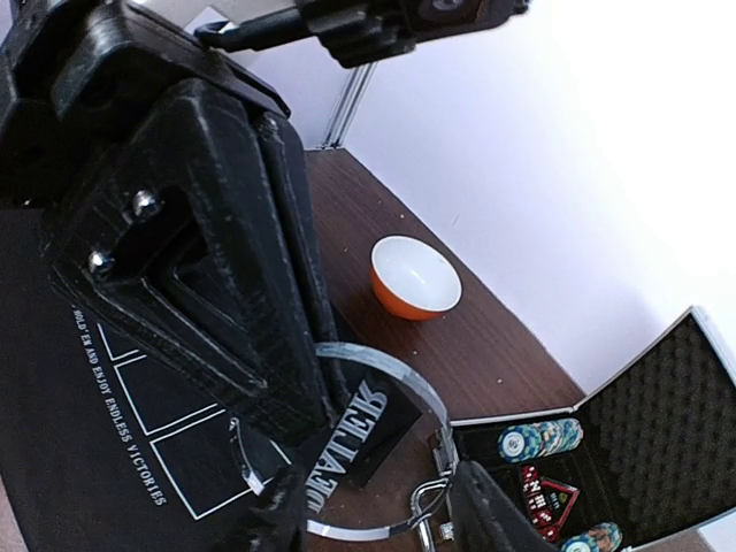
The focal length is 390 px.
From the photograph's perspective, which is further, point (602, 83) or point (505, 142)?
point (505, 142)

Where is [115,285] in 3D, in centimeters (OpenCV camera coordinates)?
(-6.3, 0.3, 8.2)

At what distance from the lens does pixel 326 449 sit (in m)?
0.098

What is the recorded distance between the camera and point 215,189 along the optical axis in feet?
0.222

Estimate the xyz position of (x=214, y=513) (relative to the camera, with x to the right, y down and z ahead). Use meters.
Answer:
(-0.117, 0.177, 0.235)

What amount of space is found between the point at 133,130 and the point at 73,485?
11.14 inches

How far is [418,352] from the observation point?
0.444 metres

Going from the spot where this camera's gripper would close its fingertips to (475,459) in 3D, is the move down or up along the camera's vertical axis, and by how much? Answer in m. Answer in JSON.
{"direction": "down", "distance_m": 0.130}

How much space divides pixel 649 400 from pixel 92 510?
0.528 m

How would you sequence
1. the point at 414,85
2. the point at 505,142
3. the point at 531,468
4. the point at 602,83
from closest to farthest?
1. the point at 531,468
2. the point at 602,83
3. the point at 505,142
4. the point at 414,85

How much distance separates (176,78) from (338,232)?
47.8 cm

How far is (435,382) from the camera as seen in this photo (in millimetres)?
422

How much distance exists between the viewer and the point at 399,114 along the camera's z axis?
657 mm

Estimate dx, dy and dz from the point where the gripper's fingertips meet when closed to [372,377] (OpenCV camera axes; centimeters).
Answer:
(-0.2, -2.8, 0.7)

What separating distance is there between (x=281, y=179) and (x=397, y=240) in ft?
1.317

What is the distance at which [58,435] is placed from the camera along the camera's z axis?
0.215m

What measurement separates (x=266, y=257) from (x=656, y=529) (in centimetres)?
48.5

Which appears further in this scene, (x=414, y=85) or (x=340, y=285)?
(x=414, y=85)

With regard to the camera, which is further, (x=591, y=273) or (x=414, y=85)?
(x=414, y=85)

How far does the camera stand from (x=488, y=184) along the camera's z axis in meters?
0.578

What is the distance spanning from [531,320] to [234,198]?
580mm

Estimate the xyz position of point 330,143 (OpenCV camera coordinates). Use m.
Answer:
(-0.086, -0.263, 0.762)

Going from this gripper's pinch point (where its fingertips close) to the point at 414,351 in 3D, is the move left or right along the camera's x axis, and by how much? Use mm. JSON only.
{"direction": "right", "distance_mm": 46}

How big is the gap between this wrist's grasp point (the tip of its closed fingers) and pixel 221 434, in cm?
24.0

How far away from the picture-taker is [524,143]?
0.519 meters

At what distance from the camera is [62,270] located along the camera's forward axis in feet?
0.248

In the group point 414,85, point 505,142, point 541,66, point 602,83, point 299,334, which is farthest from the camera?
point 414,85
